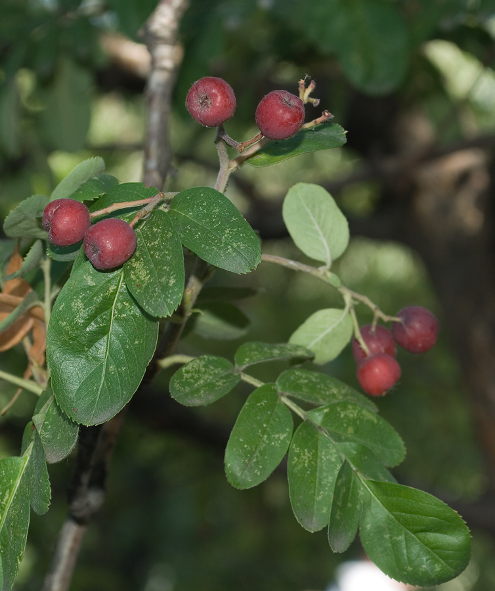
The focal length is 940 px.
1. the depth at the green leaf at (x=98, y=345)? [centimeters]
around 21.9 cm
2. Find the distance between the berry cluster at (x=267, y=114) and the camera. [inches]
around 8.6 in
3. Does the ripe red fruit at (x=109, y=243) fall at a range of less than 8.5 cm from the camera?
no
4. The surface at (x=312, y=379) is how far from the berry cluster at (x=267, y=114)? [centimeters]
around 7.6 cm
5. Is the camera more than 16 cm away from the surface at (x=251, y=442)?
yes
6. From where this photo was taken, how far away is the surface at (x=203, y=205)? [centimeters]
around 22.0 cm
